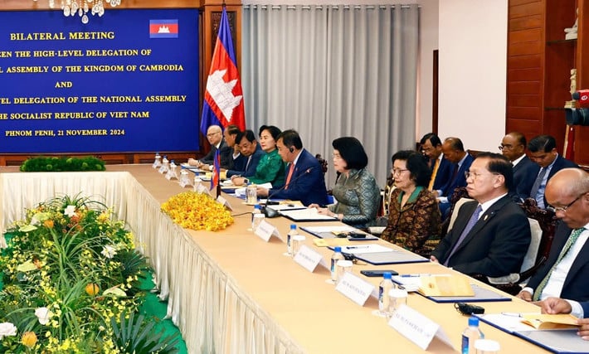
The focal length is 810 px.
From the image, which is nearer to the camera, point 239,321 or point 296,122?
point 239,321

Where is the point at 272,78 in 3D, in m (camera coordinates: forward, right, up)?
(10.39, -0.28, 1.26)

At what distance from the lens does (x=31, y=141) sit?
998cm

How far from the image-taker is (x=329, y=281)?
297cm

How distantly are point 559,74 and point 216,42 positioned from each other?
4.39m

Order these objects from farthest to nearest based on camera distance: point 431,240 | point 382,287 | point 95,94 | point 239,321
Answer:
point 95,94, point 431,240, point 239,321, point 382,287

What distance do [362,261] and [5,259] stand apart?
2.34m

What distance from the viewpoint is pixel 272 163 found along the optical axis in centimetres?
704

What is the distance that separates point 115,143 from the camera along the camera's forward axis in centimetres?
1010

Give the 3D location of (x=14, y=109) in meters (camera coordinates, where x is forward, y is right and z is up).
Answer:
(9.91, -3.41, 0.83)

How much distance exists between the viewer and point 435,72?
1012 cm

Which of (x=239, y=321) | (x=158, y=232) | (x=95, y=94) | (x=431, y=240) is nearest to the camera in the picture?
(x=239, y=321)

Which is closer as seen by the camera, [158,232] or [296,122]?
[158,232]

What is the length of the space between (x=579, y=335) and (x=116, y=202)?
6.52 metres

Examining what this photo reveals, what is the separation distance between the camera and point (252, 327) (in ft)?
9.03

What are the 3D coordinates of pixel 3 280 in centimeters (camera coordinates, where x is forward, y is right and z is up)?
(461, -164, -59)

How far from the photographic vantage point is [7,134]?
993 cm

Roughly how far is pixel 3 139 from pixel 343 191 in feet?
20.1

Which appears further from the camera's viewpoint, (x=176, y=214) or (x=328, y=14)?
(x=328, y=14)

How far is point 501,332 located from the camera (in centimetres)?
226

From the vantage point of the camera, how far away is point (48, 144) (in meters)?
10.0

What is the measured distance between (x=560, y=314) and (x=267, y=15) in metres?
8.41

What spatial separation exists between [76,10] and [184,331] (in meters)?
5.65
